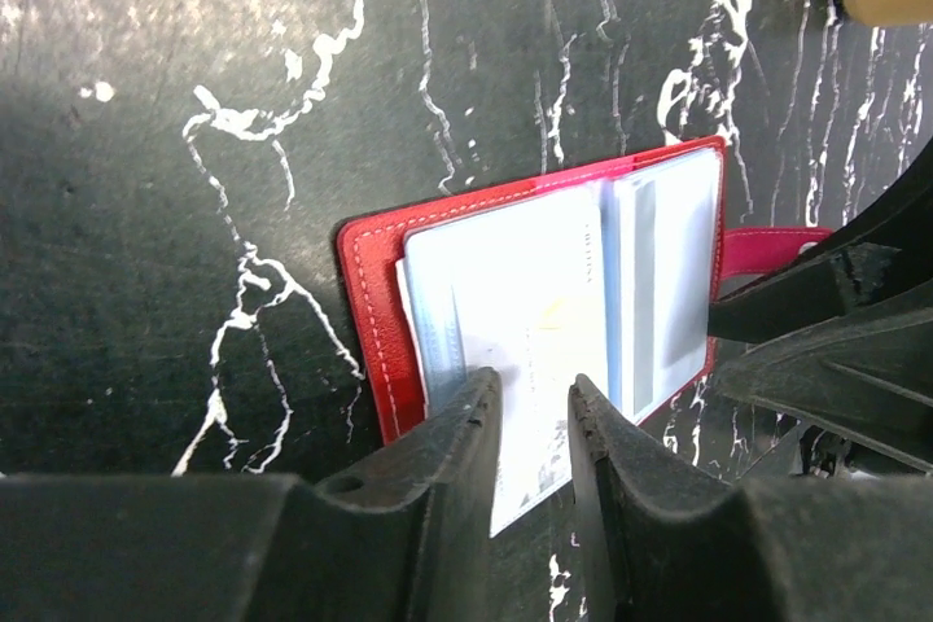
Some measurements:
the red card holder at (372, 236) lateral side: left
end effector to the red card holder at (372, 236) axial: 1.4 centimeters
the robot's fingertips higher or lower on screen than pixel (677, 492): higher
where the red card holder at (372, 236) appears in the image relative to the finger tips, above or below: above
